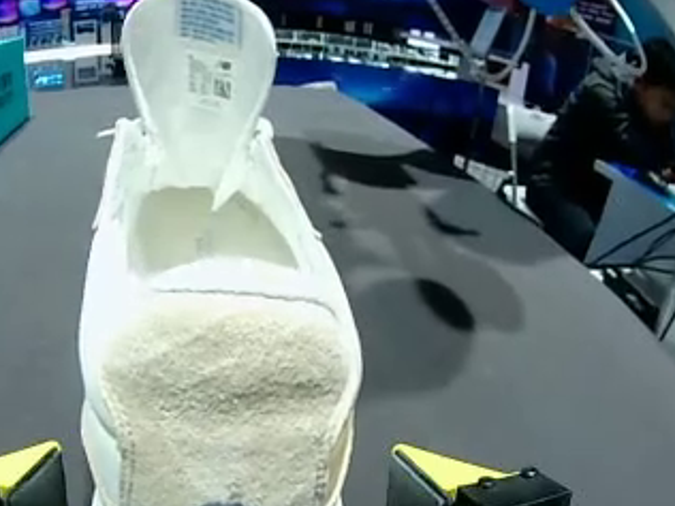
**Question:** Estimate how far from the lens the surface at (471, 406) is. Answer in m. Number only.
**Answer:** 0.216

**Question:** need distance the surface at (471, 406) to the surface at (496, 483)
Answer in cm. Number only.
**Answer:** 14.3

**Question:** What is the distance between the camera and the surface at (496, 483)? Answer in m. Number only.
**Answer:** 0.081

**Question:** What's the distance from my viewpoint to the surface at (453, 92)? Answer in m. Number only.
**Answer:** 2.590

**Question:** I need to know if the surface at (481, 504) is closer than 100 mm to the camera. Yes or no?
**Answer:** Yes.

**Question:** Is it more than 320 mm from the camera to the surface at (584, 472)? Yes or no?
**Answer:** No.

